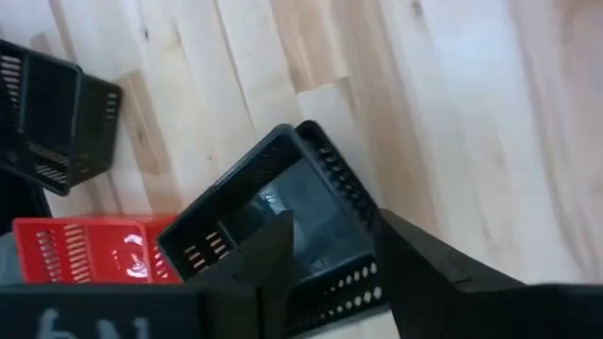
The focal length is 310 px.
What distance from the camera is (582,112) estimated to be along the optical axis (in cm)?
20.1

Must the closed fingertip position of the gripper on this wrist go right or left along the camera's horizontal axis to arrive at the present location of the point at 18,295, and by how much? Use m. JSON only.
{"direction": "left", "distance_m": 0.043}

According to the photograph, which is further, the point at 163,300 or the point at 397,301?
the point at 397,301

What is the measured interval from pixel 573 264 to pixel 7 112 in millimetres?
554

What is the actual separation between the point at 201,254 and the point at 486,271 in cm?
23.6

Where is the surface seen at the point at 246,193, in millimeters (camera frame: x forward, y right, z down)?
(259, -49, 19)

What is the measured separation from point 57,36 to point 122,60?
9.0 cm

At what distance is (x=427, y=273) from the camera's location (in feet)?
0.221

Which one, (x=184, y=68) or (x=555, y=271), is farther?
(x=184, y=68)

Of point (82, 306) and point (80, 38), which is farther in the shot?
point (80, 38)

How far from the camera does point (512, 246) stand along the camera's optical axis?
8.81 inches

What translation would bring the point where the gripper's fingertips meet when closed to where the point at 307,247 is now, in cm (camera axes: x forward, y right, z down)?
(15.7, -0.7, 4.8)

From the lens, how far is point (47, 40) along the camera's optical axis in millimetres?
323

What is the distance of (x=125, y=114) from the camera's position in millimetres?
306

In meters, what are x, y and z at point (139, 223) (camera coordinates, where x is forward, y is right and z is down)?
(0.249, -0.135, 0.043)

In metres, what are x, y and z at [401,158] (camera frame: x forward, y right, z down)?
(0.238, 0.077, -0.010)

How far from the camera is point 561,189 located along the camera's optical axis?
0.691 ft

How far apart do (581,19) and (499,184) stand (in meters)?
0.117

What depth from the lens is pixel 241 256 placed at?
69 millimetres

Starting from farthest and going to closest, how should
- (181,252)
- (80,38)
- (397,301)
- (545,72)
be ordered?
(80,38) → (181,252) → (545,72) → (397,301)

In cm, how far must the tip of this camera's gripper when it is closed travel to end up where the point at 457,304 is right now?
5.6

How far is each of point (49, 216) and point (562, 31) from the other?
51.8cm

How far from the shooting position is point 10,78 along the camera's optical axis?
33.4 centimetres

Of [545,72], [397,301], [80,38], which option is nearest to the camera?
[397,301]

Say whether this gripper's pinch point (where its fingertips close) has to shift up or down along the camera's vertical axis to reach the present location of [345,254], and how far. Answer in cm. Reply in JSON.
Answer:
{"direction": "down", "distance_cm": 5.2}

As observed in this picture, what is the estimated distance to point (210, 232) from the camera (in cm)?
27.5

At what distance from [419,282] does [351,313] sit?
0.164 meters
